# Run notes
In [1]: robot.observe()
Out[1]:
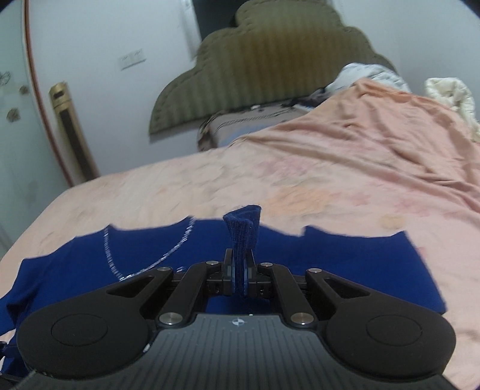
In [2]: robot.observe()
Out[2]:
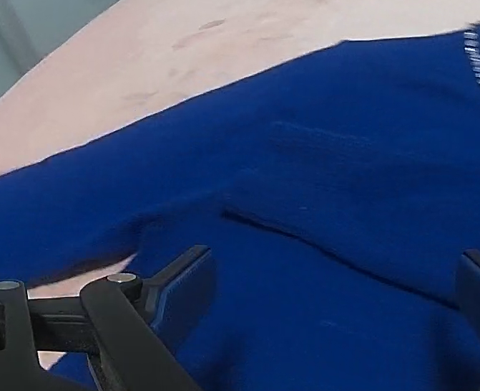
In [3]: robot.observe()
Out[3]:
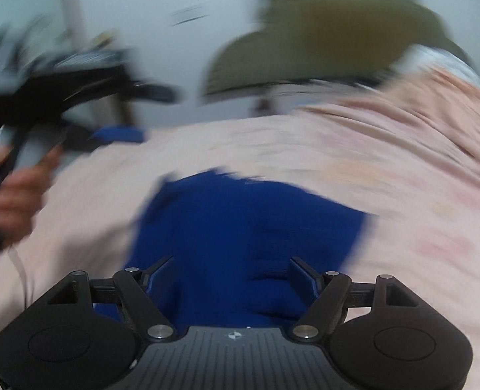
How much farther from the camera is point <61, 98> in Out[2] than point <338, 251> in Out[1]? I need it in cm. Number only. 26.3
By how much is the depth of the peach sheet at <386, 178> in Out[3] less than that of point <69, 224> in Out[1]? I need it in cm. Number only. 12.7
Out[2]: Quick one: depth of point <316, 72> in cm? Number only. 35.3
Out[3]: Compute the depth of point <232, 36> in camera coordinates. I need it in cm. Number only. 120.8
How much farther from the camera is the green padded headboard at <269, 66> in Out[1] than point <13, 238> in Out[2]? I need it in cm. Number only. 91.7
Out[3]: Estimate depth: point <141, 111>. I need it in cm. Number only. 145.0
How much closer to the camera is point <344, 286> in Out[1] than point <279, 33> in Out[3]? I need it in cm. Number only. 108.1
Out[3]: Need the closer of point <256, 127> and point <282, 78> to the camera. point <256, 127>
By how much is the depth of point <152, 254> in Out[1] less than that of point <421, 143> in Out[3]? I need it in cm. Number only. 5.5
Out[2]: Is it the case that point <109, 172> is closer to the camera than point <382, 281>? No.
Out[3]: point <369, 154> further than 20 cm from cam Yes.
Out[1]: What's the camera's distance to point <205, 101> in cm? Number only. 126.7
